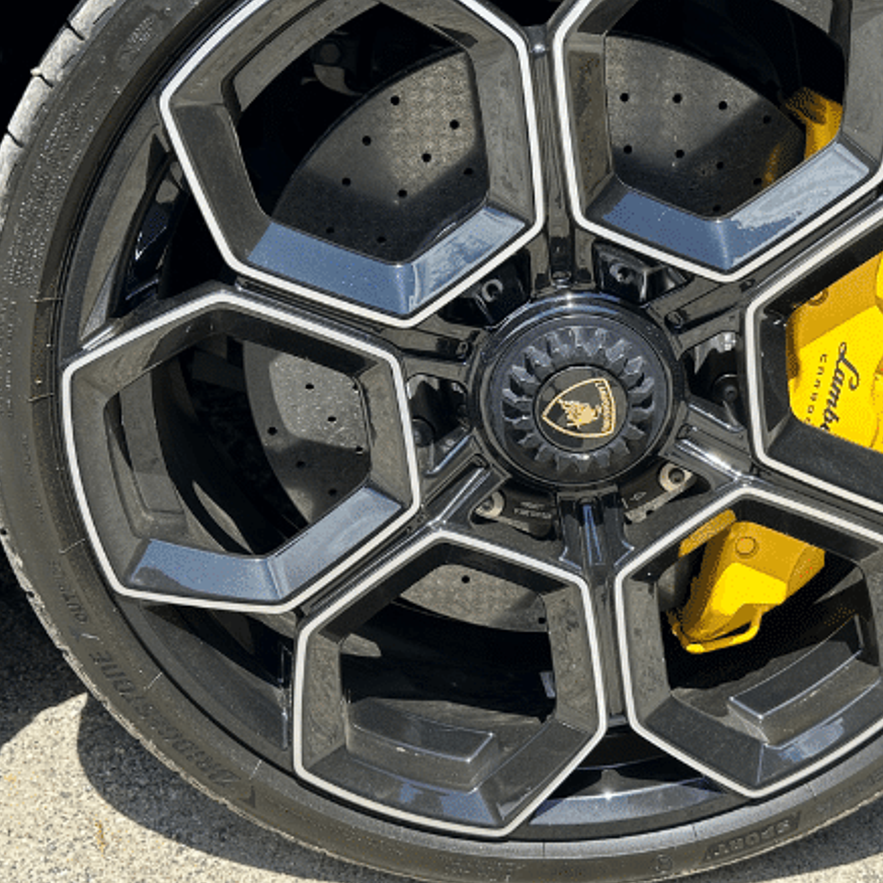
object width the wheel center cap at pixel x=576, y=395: 10.3 cm
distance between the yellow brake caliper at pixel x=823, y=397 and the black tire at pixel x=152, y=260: 38.2 cm
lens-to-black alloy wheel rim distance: 96.7 cm
